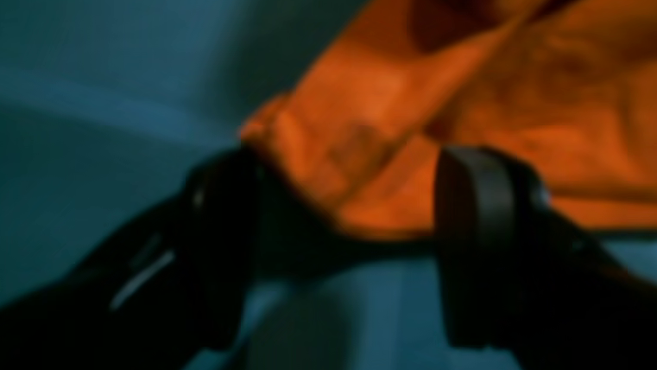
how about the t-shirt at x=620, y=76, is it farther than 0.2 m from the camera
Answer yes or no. No
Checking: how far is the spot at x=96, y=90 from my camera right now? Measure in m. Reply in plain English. The spot at x=96, y=90 sits about 0.133 m away.
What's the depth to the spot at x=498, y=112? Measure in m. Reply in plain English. 0.140 m, roughly.
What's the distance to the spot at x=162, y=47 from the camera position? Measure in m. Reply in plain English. I'd say 0.138 m.
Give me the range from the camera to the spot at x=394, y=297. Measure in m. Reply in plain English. Depth: 0.130 m.
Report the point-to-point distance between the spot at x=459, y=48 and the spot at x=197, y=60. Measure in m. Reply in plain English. It's about 0.073 m.
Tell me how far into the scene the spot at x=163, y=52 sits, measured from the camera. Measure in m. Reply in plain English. 0.138 m from the camera.
